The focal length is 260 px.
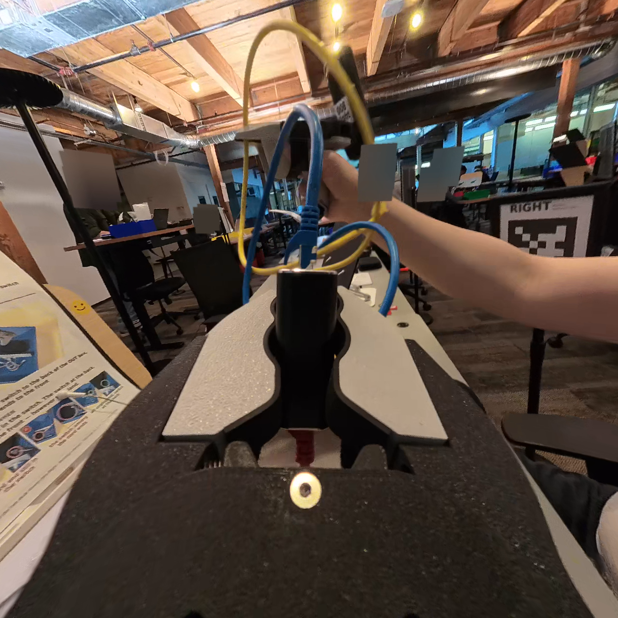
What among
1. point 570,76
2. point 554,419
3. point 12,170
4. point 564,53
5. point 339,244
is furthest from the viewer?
point 570,76

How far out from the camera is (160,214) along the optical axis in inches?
104.78

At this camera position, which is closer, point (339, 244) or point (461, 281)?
point (339, 244)

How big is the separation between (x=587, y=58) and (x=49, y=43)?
7932mm

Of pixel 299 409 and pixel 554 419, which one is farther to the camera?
pixel 554 419

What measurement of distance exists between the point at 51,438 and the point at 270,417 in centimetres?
39.1

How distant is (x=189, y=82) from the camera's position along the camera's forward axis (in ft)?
15.240

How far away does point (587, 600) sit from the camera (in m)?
0.241

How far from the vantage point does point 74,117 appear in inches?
170.13

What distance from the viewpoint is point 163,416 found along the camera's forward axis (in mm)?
66

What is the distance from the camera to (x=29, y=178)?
4048 mm

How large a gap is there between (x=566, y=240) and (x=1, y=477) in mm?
1056

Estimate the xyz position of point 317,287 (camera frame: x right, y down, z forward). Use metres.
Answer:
(0.003, -0.007, 0.085)

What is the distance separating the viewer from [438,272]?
36.7 centimetres

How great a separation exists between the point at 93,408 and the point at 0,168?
18.864ft

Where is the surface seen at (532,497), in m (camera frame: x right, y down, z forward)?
(0.045, 0.038, 0.053)

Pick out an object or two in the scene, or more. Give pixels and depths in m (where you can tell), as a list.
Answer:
- black switch (306, 334): 0.089 m
- blue cord (307, 230)
- yellow cord (246, 115)

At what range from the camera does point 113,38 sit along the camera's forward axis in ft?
10.653
